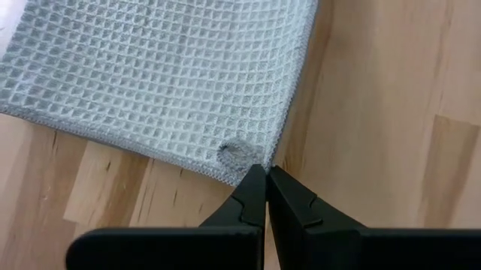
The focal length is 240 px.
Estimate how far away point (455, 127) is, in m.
0.17
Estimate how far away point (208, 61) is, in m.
0.16
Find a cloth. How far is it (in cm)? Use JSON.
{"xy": [159, 77], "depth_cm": 15.8}
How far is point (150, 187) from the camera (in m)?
0.17
